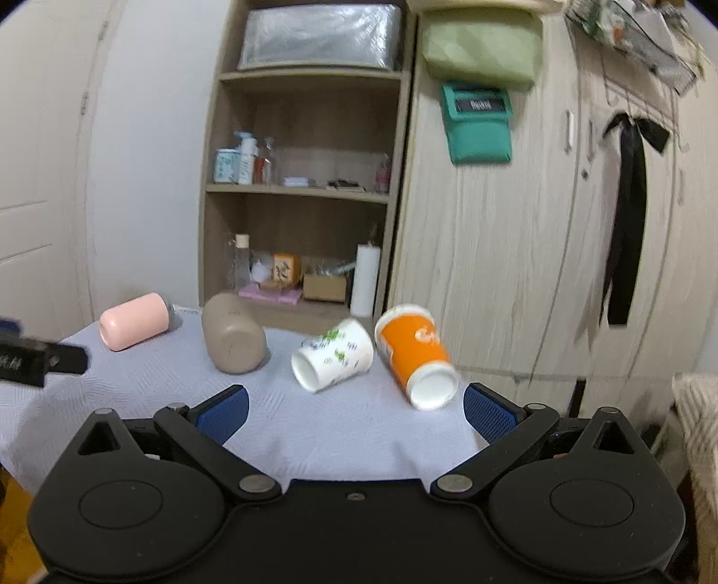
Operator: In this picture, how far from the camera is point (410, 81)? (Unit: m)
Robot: 0.626 meters.
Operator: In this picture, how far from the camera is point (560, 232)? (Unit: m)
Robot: 0.634 meters.
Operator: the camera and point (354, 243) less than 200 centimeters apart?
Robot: Yes.
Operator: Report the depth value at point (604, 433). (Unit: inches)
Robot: 2.7 inches.
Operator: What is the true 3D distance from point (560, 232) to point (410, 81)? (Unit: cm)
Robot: 48.4 centimeters.
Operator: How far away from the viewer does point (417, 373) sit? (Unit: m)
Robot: 0.360 meters.
